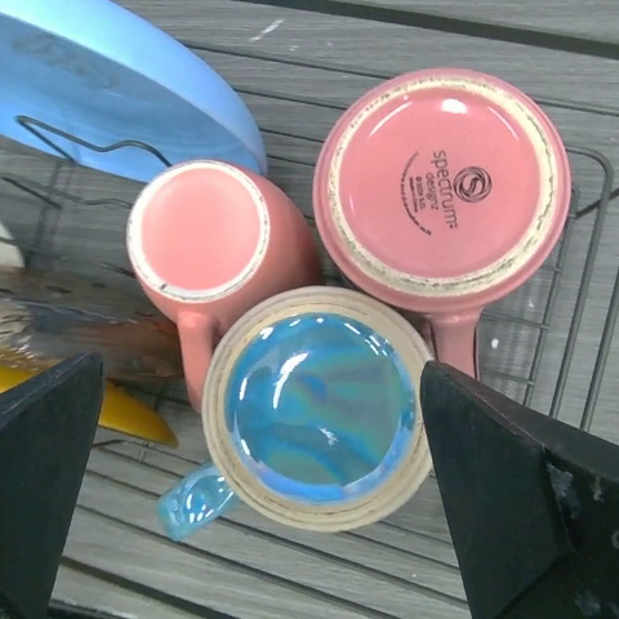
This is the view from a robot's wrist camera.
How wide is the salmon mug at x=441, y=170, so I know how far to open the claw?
About 8.5 cm.
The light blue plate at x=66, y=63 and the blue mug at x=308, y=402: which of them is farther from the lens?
The light blue plate.
